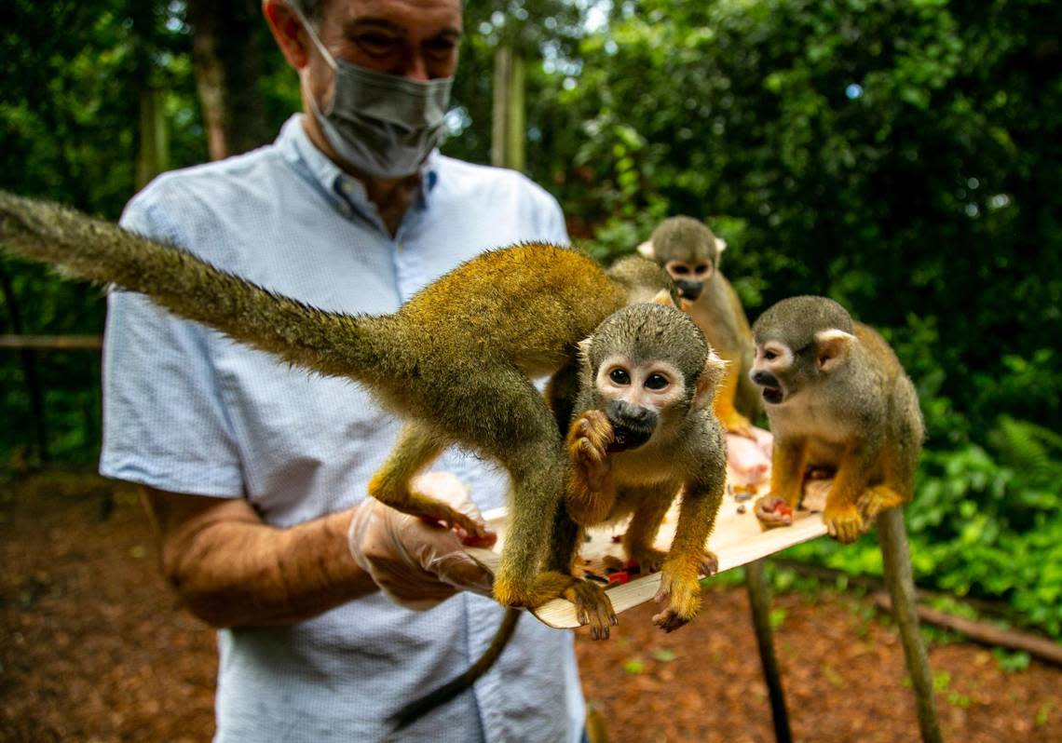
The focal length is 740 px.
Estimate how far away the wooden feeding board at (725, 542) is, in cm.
34.4
